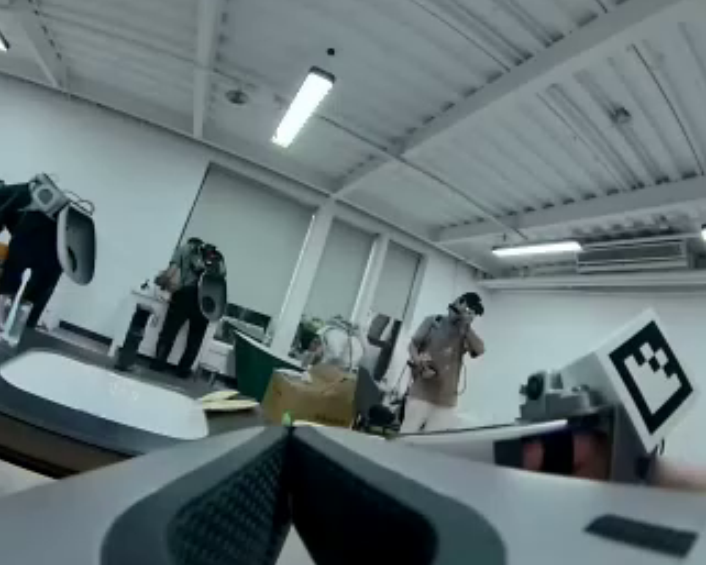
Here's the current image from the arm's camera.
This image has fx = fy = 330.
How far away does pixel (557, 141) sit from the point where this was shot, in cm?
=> 245.8 cm.
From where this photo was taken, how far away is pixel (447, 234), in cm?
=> 477.0 cm.
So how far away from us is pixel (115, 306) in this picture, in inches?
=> 126.1 in.
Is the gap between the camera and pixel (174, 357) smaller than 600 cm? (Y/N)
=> Y.
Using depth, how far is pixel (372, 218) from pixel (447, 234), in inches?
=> 42.8 in.
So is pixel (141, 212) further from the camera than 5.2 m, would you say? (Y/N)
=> N.
